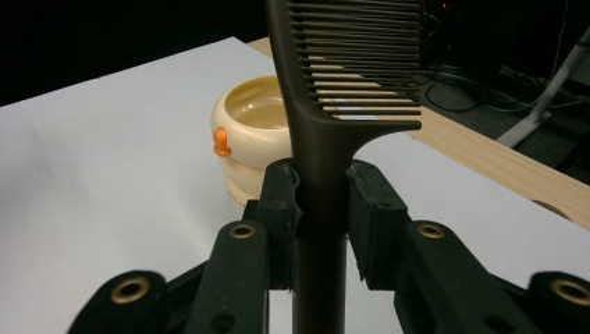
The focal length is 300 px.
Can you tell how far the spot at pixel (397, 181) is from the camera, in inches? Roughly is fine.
12 in
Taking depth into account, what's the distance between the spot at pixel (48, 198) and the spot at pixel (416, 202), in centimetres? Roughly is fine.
36 cm
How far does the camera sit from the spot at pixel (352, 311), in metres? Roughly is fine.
0.22 m
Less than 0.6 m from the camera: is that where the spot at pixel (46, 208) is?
Yep
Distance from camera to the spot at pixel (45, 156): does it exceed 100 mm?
Yep
